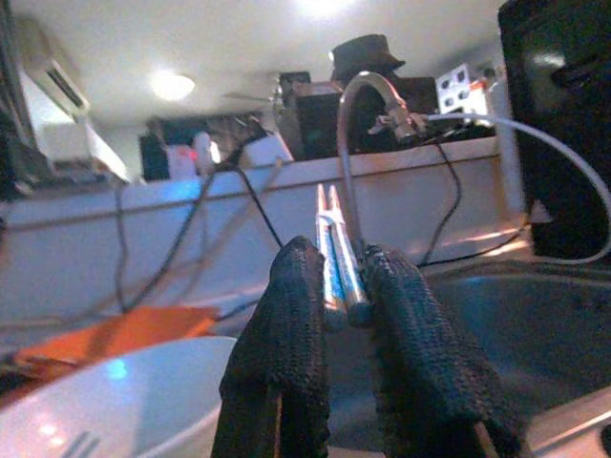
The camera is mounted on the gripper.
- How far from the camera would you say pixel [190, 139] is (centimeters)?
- I'd say 66 centimeters.
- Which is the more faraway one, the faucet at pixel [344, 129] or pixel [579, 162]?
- I'd go with the faucet at pixel [344, 129].
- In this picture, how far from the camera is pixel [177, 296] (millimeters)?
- Roughly 602 millimeters.
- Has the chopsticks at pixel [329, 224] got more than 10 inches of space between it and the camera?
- no
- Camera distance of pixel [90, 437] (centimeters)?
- Around 24 centimeters.
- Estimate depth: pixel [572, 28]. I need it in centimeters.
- About 55 centimeters from the camera.
